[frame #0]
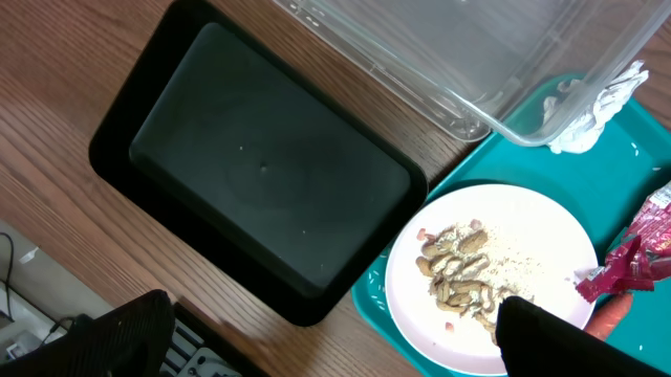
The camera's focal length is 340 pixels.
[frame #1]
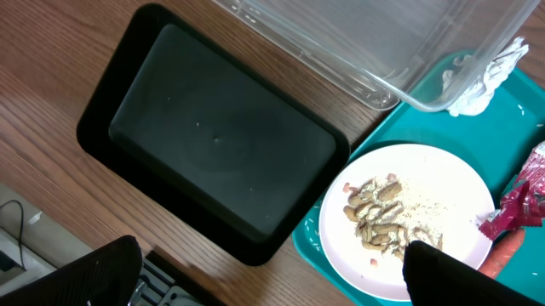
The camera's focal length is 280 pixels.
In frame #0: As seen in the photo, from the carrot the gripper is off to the left.
